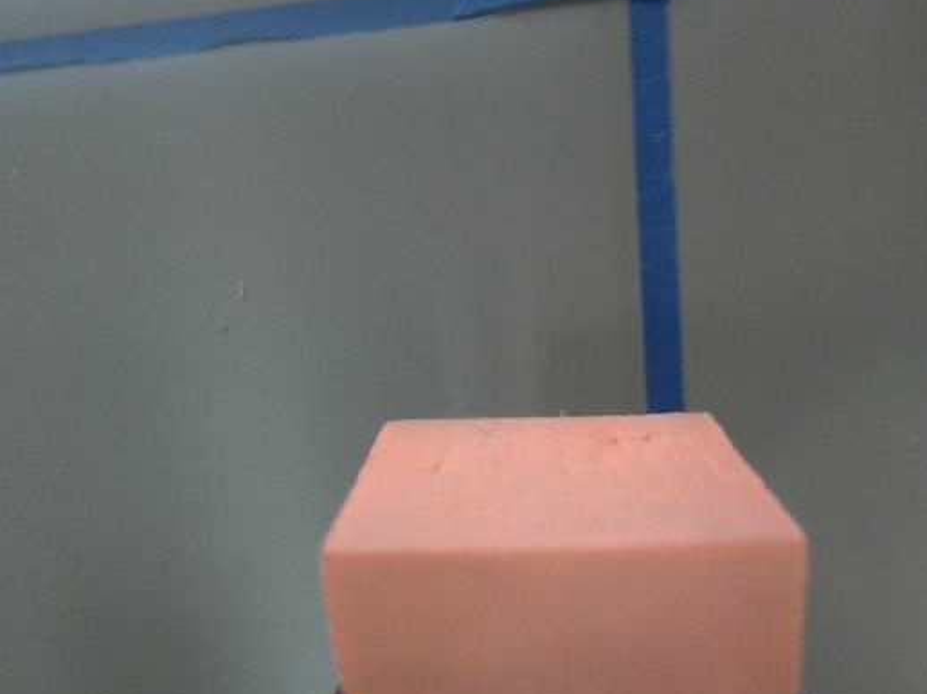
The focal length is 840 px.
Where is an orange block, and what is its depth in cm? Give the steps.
Position in the image: (566, 597)
Opposite edges: (328, 609), (803, 609)
Apparent size = 803 - 328 = 475 px
True size ≈ 5.8 cm
Distance = focal length × true size / apparent size = 840 × 5.8 / 475 = 10.3 cm
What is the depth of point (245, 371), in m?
0.242
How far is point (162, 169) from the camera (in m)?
0.240
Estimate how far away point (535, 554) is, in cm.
9.7
